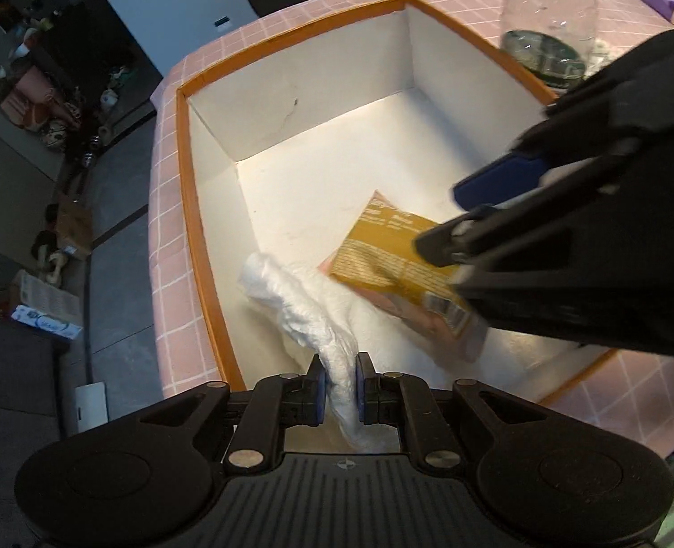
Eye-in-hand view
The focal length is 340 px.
> What depth would a depth sensor at the camera report for the crumpled white paper towel at pixel column 298, row 303, in centimetres? No need to be exact. Tell me briefly.
Around 13 centimeters.
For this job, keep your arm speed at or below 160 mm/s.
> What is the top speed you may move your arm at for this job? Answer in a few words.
160 mm/s
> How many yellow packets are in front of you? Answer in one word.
One
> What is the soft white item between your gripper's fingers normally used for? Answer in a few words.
Wiping or drying things
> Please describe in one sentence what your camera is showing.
A black gripper holds a crumpled white cloth or paper towel over a white open box with an orange-brown rim, which also holds a yellow packet and sits on a pink checked tablecloth, with another black gripper reaching in from the right.
